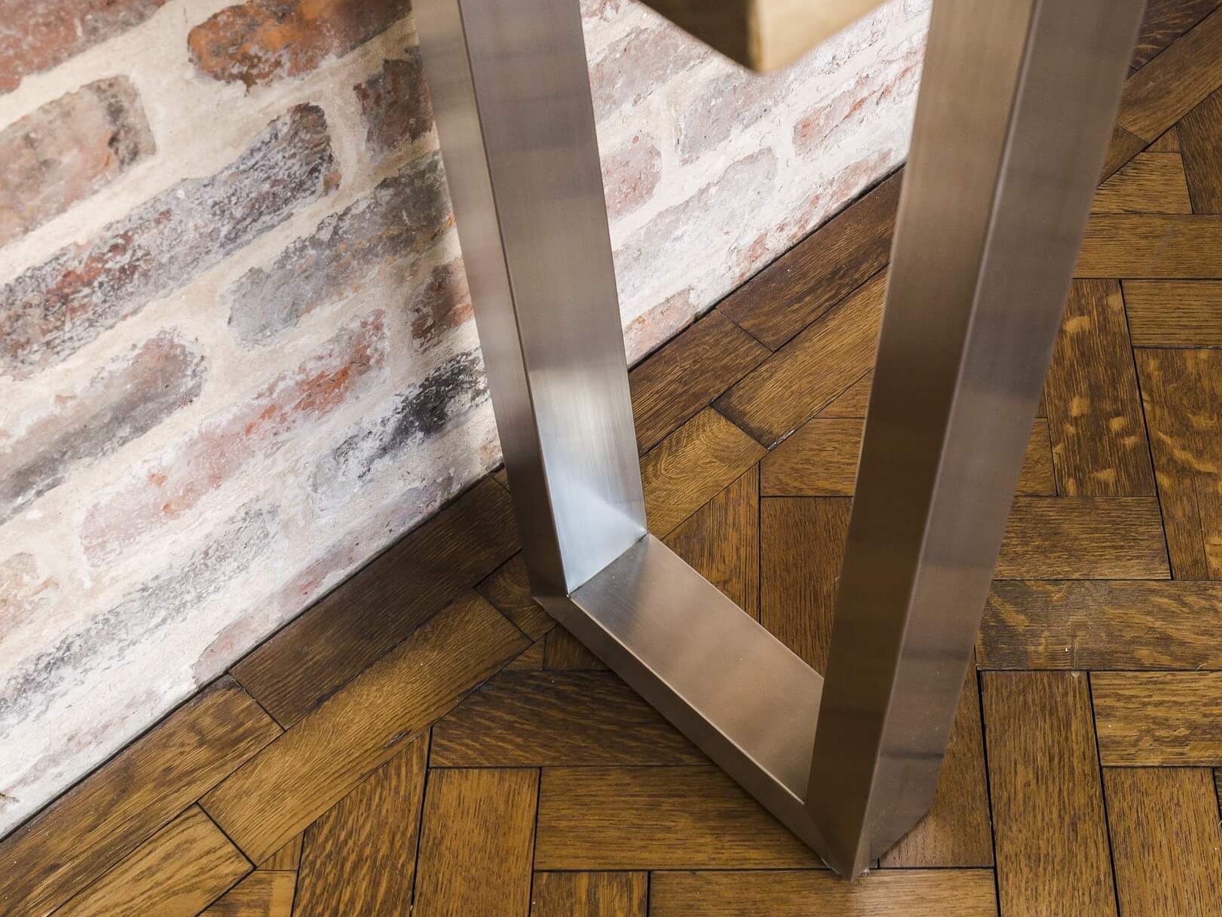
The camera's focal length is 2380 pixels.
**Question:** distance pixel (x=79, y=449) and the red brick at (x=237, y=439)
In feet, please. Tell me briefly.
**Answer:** About 0.4 ft, straight-line.

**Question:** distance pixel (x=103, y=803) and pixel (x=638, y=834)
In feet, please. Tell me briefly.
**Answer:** About 1.0 ft, straight-line.

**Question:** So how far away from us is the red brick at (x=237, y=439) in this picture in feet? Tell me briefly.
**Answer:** Somewhere near 4.3 ft.

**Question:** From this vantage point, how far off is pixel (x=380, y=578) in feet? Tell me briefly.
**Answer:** About 4.8 ft.

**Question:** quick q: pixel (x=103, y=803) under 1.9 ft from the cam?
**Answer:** No.

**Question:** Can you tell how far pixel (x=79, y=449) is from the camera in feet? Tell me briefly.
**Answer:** 4.0 ft or so.

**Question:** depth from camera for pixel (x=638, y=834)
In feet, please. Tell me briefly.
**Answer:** Somewhere near 4.5 ft.

